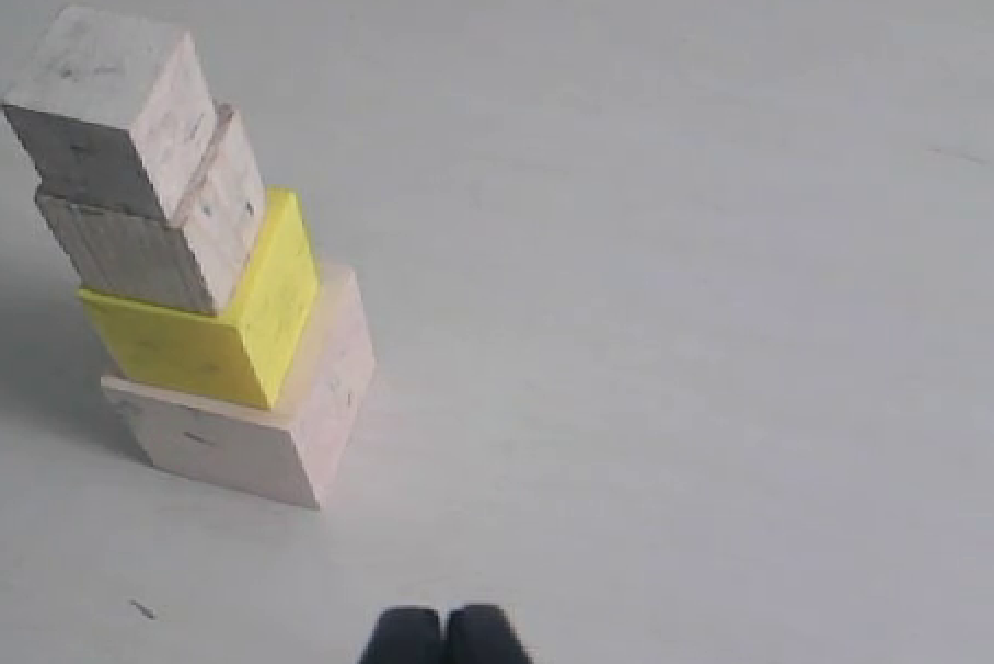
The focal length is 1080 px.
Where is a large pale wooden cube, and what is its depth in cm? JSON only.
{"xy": [281, 452], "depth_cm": 42.7}
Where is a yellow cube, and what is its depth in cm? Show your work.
Location: (230, 353)
Edges: (124, 375), (317, 274)
Size in pixels = √((317 - 124)² + (375 - 274)²) = 218 px
True size ≈ 8.2 cm
Distance = focal length × true size / size in pixels = 1080 × 8.2 / 218 = 40.6 cm
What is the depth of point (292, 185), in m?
0.569
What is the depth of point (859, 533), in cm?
44.8
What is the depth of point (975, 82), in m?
0.563
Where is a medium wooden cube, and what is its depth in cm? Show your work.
Location: (182, 266)
Edges: (80, 271), (263, 188)
Size in pixels = √((263 - 80)² + (271 - 188)²) = 201 px
True size ≈ 6.6 cm
Distance = focal length × true size / size in pixels = 1080 × 6.6 / 201 = 35.5 cm
